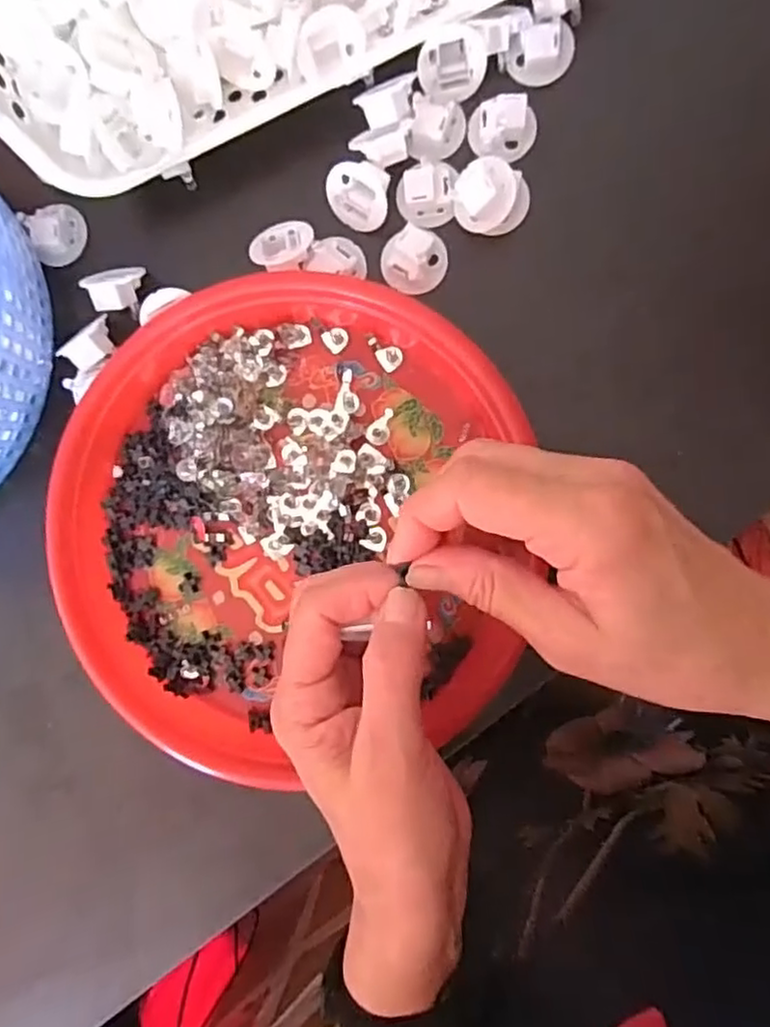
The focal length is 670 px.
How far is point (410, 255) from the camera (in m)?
0.323
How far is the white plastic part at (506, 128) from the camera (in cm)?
32.7
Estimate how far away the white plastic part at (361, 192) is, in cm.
33.4
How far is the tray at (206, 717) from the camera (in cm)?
33.1
